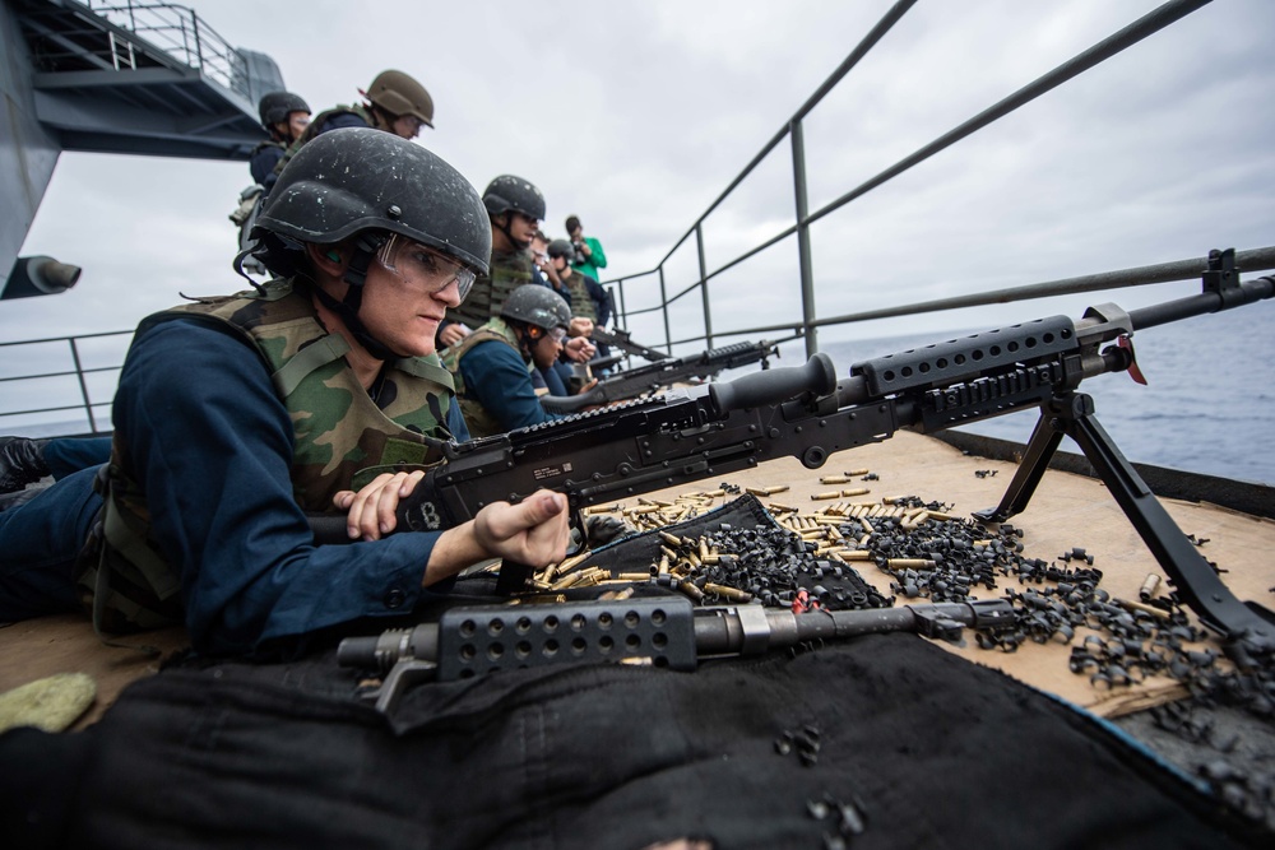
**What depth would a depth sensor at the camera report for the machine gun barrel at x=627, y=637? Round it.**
about 55 centimetres

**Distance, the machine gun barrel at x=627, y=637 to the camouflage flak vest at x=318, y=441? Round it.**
about 39 centimetres

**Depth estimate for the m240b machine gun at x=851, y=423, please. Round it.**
about 79 centimetres

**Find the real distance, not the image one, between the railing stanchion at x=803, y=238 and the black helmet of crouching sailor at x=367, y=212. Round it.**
about 127 centimetres

